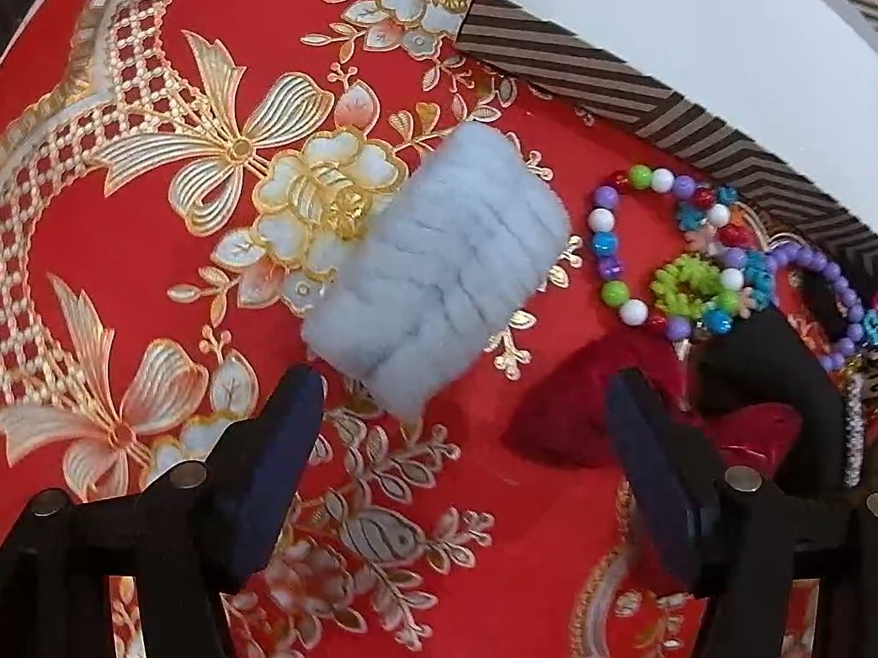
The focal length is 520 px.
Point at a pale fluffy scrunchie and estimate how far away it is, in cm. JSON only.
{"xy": [438, 272], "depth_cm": 13.7}
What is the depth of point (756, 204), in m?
0.21
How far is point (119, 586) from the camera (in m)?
0.12
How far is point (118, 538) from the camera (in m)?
0.06
